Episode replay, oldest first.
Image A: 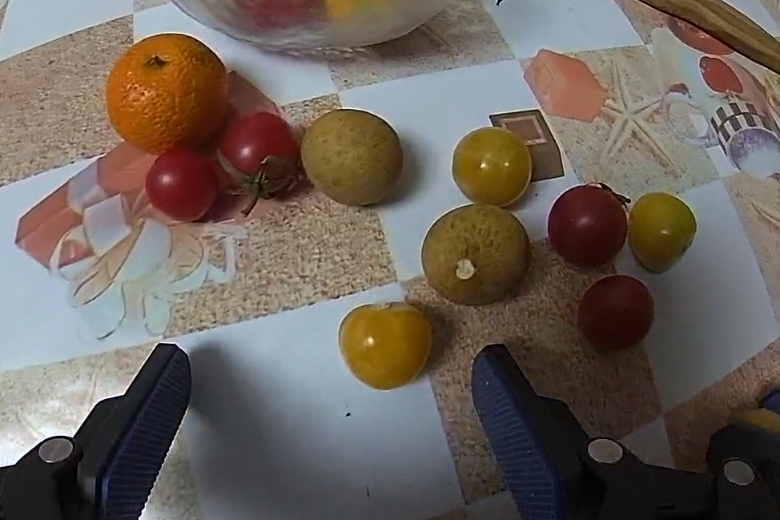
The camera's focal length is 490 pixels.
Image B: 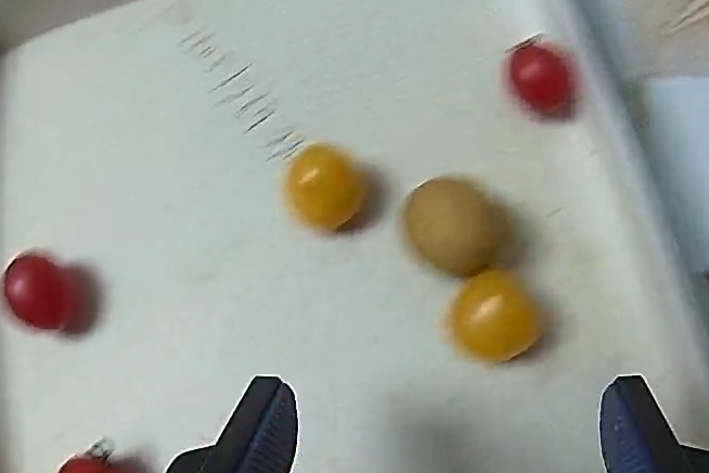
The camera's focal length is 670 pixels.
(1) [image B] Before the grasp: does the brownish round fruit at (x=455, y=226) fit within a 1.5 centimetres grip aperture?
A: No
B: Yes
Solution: A: No
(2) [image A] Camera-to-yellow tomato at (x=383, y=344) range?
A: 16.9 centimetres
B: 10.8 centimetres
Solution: B: 10.8 centimetres
